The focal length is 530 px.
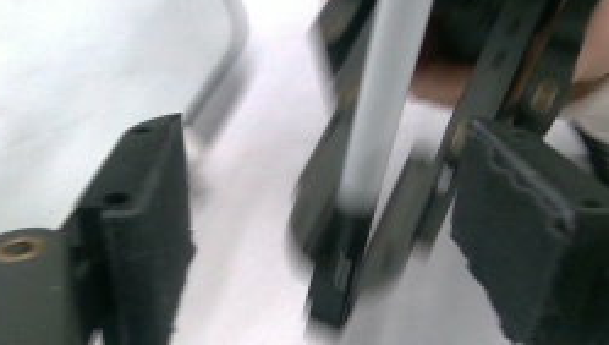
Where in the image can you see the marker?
(385,62)

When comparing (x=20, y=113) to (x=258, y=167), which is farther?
(x=258, y=167)

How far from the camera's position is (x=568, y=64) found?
15.3 centimetres

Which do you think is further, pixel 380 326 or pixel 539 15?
pixel 380 326

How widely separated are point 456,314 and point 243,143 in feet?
0.492

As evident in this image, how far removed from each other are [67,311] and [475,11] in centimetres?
16.7

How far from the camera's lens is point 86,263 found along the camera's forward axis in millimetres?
79

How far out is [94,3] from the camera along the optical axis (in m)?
0.249

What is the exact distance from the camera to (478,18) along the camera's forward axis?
0.188 meters

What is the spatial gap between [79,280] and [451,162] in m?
0.104

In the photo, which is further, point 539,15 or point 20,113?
point 20,113

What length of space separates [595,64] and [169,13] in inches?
8.04

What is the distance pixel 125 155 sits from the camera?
94mm

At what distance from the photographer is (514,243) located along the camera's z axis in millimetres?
87

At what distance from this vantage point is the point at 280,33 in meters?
0.388

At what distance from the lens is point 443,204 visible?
5.71 inches

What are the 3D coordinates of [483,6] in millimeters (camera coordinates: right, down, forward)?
(60, -56, 184)

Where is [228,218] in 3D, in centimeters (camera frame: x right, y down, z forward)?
(-4.0, 2.4, 27.4)
